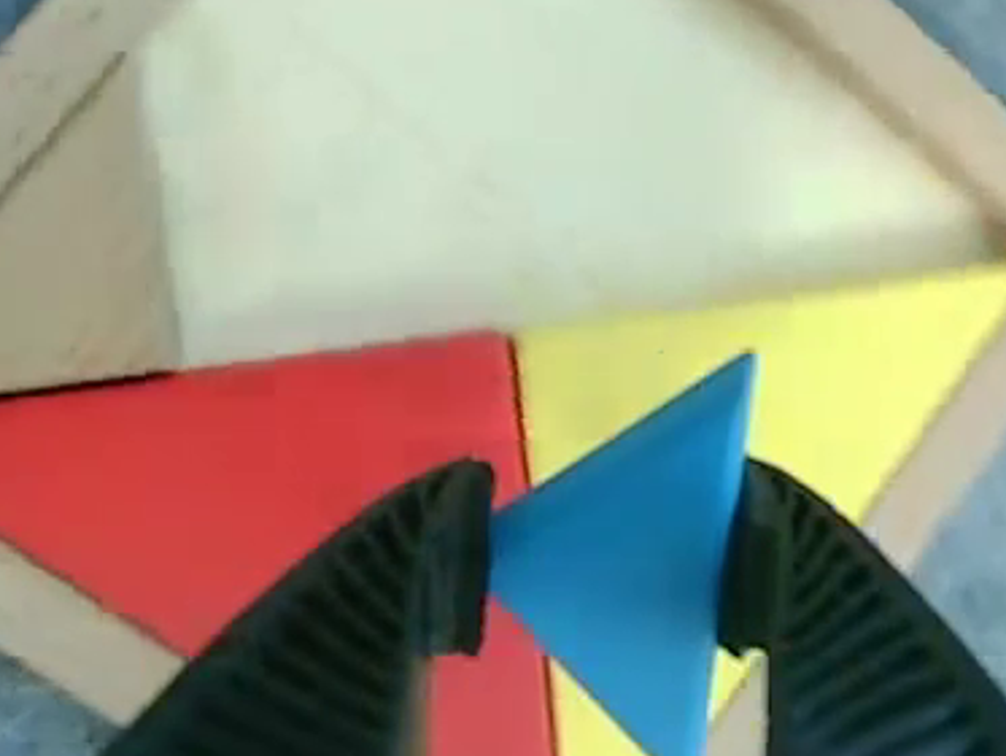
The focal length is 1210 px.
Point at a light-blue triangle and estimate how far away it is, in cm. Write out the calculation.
Pixel: (629, 579)
Edges: (492, 539), (721, 574)
Size in the image = √((721 - 492)² + (574 - 539)²) = 232 px
Actual size ≈ 2.1 cm
Depth = focal length · actual size / size in the image = 1210 · 2.1 / 232 = 11.0 cm
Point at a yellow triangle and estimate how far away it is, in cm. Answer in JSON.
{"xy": [867, 363], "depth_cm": 15.3}
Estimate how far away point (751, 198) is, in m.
0.155
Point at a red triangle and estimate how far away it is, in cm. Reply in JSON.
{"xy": [219, 487], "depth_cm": 13.2}
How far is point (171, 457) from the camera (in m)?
0.130
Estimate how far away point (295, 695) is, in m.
0.087
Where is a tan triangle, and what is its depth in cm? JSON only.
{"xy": [25, 282], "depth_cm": 12.6}
